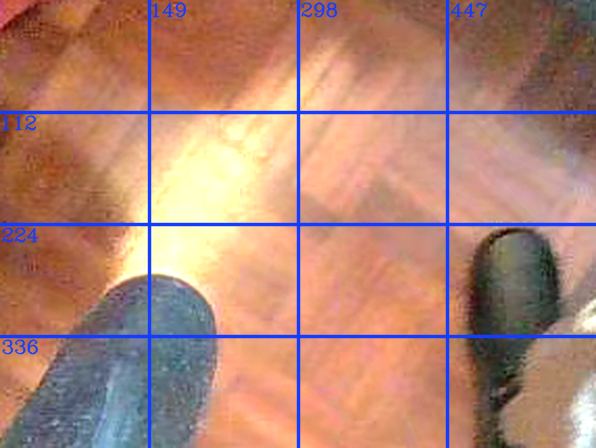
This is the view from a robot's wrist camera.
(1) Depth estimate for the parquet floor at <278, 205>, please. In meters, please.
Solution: Close to 0.655 m.
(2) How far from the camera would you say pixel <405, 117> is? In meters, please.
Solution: Looks like 0.642 m.
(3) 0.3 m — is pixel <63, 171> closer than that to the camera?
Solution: no
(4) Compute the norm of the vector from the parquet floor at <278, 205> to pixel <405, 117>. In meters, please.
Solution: Looks like 0.118 m.
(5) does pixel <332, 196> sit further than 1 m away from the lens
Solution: no
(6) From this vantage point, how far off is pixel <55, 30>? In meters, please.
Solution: About 0.666 m from the camera.
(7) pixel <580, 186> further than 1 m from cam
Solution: no
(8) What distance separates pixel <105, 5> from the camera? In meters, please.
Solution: About 0.663 m from the camera.
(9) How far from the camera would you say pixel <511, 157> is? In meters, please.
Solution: Roughly 0.635 m.
